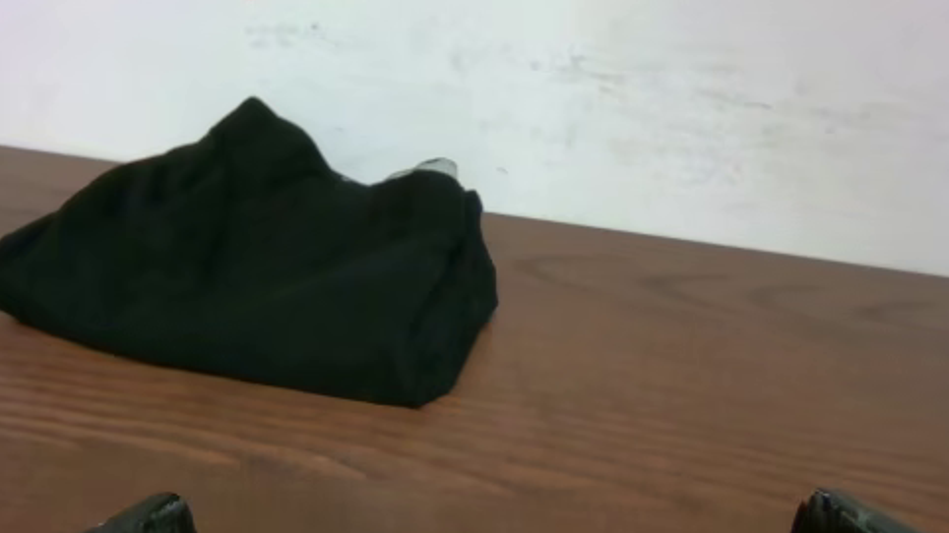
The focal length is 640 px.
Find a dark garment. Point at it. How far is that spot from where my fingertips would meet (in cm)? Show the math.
Where the fingertips would meet: pixel (490, 526), depth ≈ 9.5 cm
Dark garment: pixel (237, 266), depth ≈ 41.4 cm
Ahead = object depth − fingertip depth = 41.4 − 9.5 = 31.9 cm
Right of the fingertips ≈ -16.7 cm
Down from the fingertips ≈ -5.5 cm
Straight-line distance = √(ahead² + right² + down²) = √(31.9² + (-16.7)² + (-5.5)²) = 36.4 cm
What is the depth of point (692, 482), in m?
0.35
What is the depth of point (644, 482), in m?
0.34
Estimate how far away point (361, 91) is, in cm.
56.3
